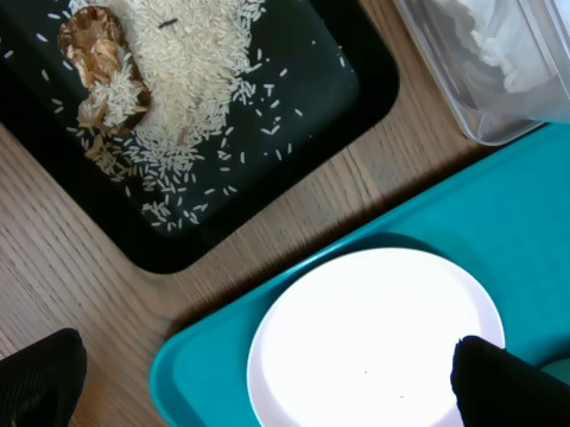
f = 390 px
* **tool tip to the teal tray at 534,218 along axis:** 7.0 inches
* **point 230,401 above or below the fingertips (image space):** Below
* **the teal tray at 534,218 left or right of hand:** Right
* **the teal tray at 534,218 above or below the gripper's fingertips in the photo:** Above
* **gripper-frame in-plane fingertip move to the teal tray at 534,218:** 7.5 inches right and 2.0 inches down
